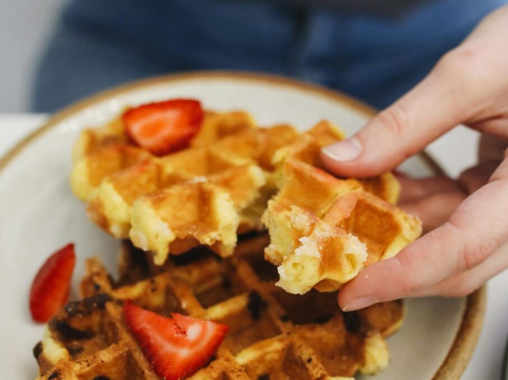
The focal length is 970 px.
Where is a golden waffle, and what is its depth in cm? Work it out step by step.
Pixel: (180, 184)
Opposite edges: (78, 196), (269, 173)
Apparent size = √((269 - 78)² + (196 - 173)²) = 192 px
Real size ≈ 7.1 cm
Distance = focal length · real size / apparent size = 970 · 7.1 / 192 = 35.9 cm
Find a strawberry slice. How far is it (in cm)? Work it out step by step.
Pixel: (164, 125)
Opposite edges: (125, 131), (202, 117)
Apparent size = √((202 - 125)² + (131 - 117)²) = 78 px
Real size ≈ 3.1 cm
Distance = focal length · real size / apparent size = 970 · 3.1 / 78 = 38.6 cm
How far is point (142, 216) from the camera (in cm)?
32.9
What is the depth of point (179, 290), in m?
0.348
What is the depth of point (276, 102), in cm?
46.1
